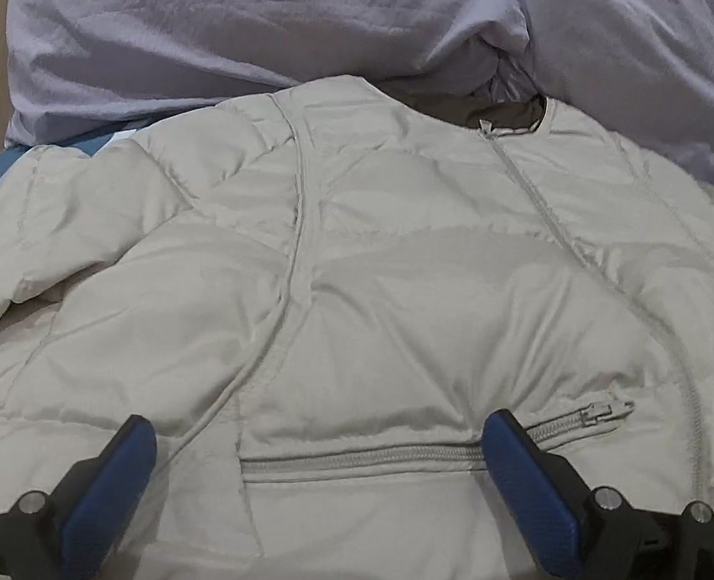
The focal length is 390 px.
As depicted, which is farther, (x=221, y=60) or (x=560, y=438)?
(x=221, y=60)

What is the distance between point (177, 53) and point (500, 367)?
37.7cm

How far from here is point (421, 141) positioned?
26.3 cm

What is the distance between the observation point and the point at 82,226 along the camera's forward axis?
0.502ft

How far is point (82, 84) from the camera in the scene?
0.302 metres

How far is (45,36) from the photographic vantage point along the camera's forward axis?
0.266 metres

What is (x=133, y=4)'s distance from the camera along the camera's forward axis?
0.262 metres

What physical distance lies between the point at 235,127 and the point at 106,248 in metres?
0.153

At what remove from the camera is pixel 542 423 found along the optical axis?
4.09 inches

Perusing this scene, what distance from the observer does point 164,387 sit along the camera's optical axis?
109mm

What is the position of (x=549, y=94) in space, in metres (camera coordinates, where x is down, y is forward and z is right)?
(-0.214, 0.353, 0.213)

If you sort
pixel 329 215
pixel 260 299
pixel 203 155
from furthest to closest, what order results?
1. pixel 203 155
2. pixel 329 215
3. pixel 260 299

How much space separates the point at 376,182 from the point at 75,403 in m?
0.179

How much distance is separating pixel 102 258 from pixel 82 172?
7.8 centimetres

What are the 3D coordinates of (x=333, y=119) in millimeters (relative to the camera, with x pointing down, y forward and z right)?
(-128, 274, -16)

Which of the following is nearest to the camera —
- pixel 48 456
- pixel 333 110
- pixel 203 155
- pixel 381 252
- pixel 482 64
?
pixel 48 456

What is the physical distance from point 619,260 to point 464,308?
11.5cm

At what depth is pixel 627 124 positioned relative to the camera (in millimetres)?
333

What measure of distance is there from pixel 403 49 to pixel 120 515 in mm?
395

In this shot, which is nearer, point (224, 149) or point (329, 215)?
point (329, 215)

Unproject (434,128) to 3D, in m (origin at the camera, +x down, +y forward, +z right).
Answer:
(-0.125, 0.284, 0.061)

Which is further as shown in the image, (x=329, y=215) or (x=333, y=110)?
(x=333, y=110)

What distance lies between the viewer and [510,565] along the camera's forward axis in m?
0.077
